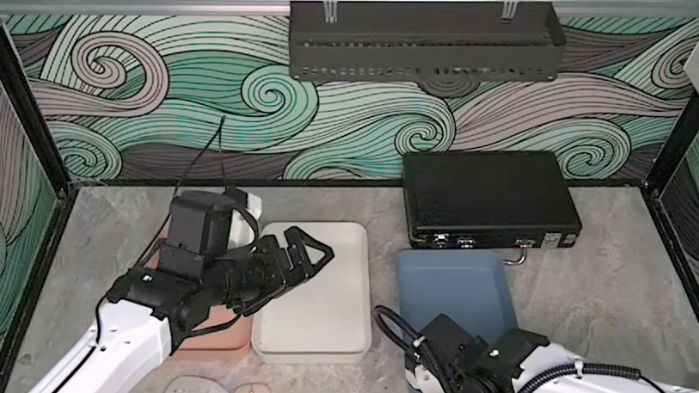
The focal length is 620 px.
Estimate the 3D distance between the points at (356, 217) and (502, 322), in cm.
33.2
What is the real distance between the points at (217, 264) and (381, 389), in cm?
39.5
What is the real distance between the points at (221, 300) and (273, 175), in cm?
61.1
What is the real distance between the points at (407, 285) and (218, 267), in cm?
46.4
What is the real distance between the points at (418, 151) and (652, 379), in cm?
56.9
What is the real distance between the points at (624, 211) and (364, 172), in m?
0.51
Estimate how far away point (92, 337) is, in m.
0.53
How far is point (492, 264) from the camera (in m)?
1.08
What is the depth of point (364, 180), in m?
1.27
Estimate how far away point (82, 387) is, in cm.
49.0
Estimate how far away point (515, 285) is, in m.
1.08
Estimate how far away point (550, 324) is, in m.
1.03
